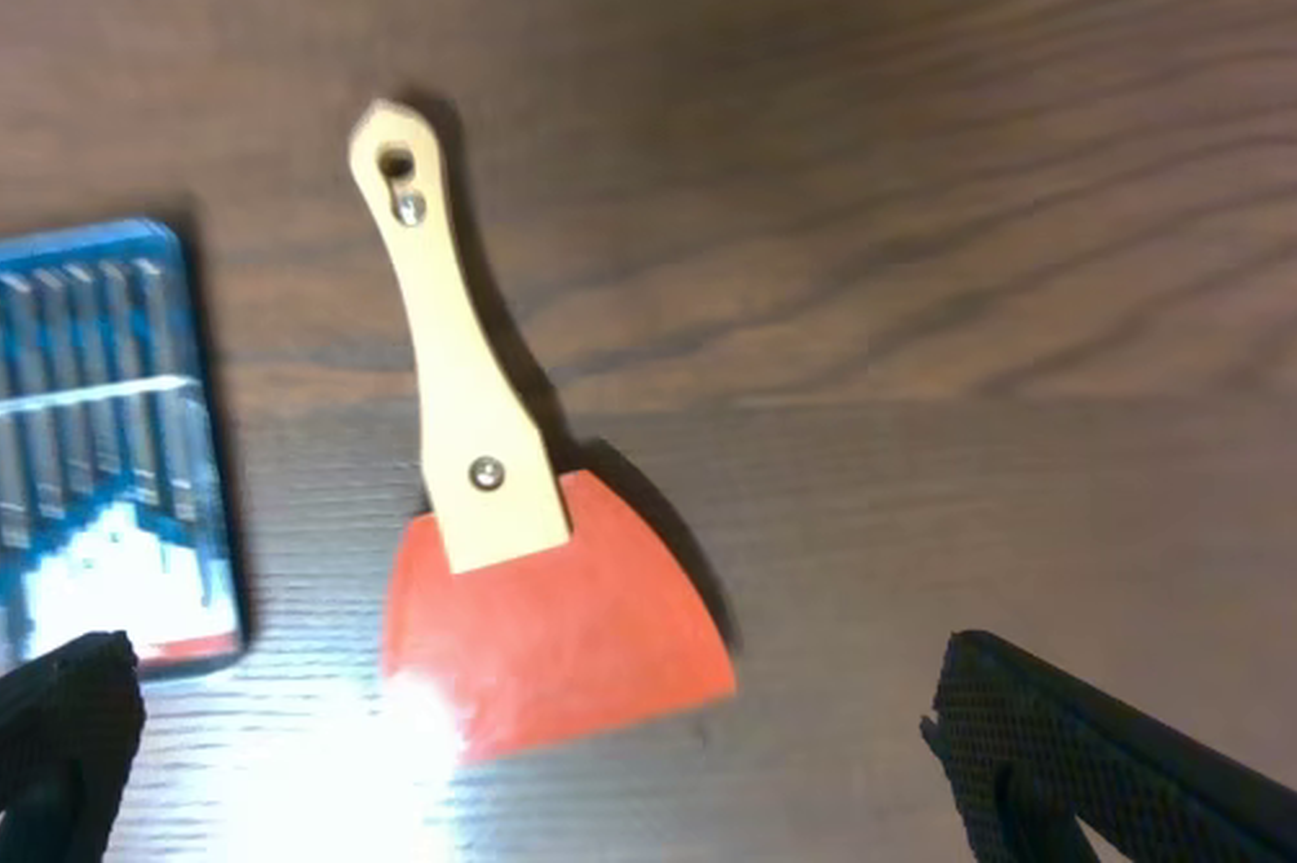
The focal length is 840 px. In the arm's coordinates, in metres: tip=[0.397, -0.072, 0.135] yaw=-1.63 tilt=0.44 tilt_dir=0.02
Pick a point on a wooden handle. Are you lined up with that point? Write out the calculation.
Wooden handle: at (489, 476)
Spot straight below the gripper: (549, 531)
Error right in the image ≈ -0.016 m
Error up in the image ≈ 0.014 m
Image right, in the arm's axes = (cos(yaw), sin(yaw)) = (cos(-1.63), sin(-1.63)) = (-0.059, -0.998)
Image up, in the arm's axes = (-sin(yaw), cos(yaw)) = (0.998, -0.059)
Move = error right * image right + error up * image up = -0.016 * (-0.059, -0.998) + 0.014 * (0.998, -0.059) = (0.015, 0.015) m
Goal = tip + move = (0.397, -0.072) + (0.015, 0.015) = (0.412, -0.057) m
Distance to move = sqrt(0.015^2 + 0.015^2) = 0.021 m
Lined up (within 0.02 m)? 0.021 >= 0.02, so no
